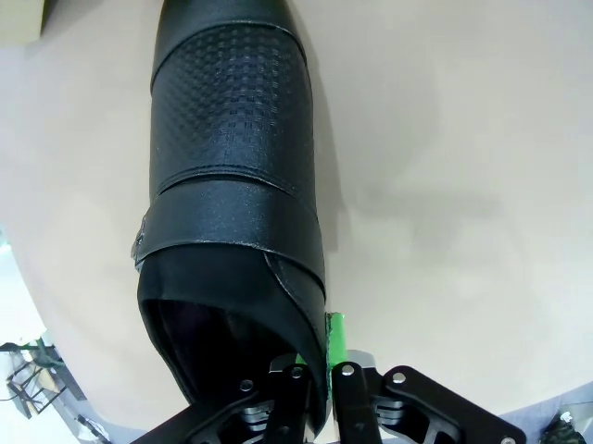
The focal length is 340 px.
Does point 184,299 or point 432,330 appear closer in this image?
point 184,299

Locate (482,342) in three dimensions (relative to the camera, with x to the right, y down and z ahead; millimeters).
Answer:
(122, 73, 187)

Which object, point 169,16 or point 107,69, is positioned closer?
point 169,16

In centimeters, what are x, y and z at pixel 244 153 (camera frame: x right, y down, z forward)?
(-1.7, -2.5, 10.6)

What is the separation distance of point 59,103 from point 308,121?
216mm

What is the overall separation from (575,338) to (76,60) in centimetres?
42.2

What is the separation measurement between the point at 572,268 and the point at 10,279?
619mm

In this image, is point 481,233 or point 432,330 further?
point 432,330

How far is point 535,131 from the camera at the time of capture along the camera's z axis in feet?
0.477

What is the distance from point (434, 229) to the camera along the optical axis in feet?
0.574

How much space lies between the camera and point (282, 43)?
121mm

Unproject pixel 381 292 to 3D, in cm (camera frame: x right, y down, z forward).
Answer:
(5.1, 3.7, 19.3)

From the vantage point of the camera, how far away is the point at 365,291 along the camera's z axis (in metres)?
0.195

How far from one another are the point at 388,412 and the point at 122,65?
9.54 inches

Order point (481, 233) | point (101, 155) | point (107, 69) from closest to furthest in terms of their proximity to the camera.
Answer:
point (481, 233)
point (107, 69)
point (101, 155)

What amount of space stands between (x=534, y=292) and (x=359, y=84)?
163mm

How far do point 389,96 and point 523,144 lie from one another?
0.261ft

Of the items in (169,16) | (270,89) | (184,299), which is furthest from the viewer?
(169,16)

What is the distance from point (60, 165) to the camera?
0.223 meters

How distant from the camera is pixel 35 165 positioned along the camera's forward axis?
23.2 centimetres

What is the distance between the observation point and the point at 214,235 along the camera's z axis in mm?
93

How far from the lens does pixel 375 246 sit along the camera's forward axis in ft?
0.608

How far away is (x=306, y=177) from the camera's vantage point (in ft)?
0.399
